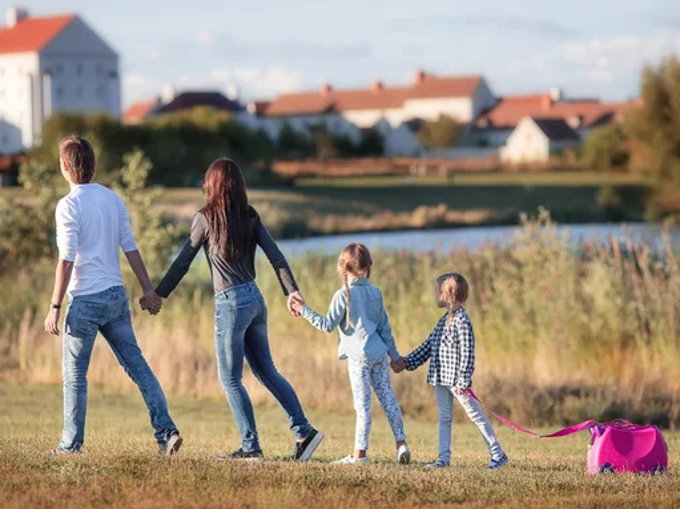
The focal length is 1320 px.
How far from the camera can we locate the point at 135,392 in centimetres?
1654

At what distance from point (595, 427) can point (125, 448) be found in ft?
10.4

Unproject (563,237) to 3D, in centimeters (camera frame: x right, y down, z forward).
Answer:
(328, -25, 1944)

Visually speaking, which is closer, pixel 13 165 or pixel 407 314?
pixel 407 314

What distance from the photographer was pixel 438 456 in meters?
9.68

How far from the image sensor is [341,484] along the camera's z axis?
755 cm

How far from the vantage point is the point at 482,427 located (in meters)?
8.75

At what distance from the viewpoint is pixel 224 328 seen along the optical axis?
8.43 m

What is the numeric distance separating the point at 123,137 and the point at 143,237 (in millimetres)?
53608

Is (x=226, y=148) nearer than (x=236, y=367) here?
No

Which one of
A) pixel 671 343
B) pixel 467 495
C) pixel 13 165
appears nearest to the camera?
pixel 467 495

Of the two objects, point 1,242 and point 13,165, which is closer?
point 1,242

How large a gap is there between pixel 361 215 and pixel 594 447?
50.2 meters

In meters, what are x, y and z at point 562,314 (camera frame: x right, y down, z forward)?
(3.04, 0.82, 18.15)

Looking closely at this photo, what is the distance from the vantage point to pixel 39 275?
22.2 m

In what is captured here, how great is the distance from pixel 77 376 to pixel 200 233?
1.21 metres

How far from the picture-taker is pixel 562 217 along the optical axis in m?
59.5

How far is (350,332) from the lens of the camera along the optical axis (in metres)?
8.66

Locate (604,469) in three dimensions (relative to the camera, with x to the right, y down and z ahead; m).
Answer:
(1.73, 1.41, 8.65)

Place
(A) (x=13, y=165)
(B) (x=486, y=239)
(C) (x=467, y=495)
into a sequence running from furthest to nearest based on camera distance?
(A) (x=13, y=165)
(B) (x=486, y=239)
(C) (x=467, y=495)

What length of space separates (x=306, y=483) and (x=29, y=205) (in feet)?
65.6

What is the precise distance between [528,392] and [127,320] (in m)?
7.41

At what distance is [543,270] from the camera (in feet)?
63.1
